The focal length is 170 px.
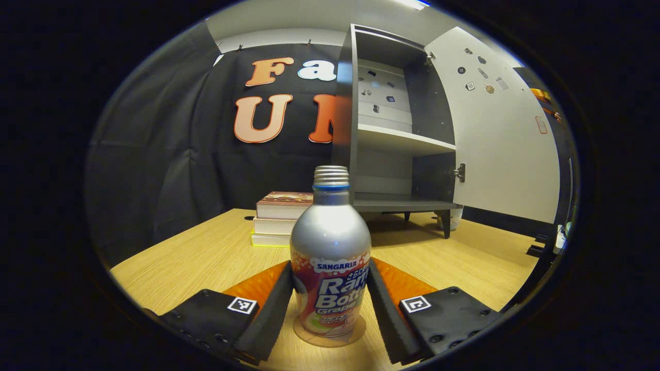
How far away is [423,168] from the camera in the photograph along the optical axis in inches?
22.34

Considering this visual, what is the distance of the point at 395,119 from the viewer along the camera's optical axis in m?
0.620

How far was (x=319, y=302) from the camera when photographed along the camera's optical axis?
9.7 centimetres

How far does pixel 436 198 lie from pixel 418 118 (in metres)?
0.392

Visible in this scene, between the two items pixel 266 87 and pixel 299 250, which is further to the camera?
pixel 266 87

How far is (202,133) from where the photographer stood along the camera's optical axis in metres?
0.636

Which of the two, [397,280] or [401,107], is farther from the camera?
[401,107]

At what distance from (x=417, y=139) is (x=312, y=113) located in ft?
1.744

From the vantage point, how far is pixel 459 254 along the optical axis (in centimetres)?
29.7

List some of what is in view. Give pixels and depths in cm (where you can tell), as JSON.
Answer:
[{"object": "silver bottle", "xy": [330, 242], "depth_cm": 9.6}, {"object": "table", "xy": [206, 257], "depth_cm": 24.4}, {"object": "round brown coaster", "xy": [355, 330]}, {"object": "grey cabinet", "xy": [396, 147], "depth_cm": 48.8}]

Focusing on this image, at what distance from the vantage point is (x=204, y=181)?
67.3cm

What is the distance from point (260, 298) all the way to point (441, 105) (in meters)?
0.703

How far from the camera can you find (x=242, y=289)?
0.080 m

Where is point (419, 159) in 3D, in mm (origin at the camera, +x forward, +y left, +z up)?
(587, -365, 126)

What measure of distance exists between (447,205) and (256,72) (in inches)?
45.03

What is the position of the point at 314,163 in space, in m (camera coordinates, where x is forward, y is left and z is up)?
(0.741, 0.068, 0.121)

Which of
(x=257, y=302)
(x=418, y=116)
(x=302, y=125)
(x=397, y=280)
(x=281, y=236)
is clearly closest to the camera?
(x=257, y=302)

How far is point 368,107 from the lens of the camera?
1.986 feet
